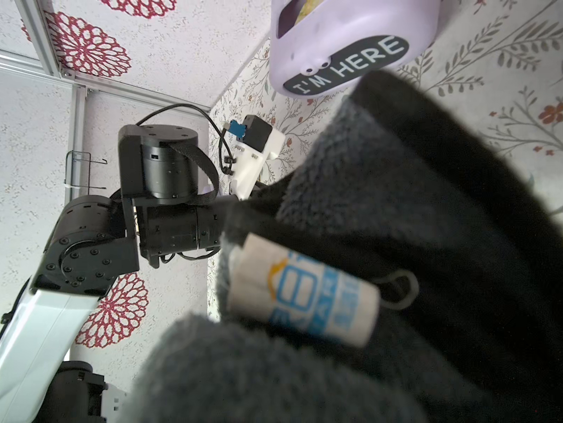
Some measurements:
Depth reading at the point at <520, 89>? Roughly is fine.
approx. 194 millimeters
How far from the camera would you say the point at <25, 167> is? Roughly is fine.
approx. 559 millimeters
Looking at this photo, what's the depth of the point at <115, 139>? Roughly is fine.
approx. 685 millimeters
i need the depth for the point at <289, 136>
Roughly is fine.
approx. 426 millimeters
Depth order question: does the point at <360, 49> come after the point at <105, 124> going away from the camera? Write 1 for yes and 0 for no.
0
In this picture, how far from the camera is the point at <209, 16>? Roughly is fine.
approx. 483 millimeters
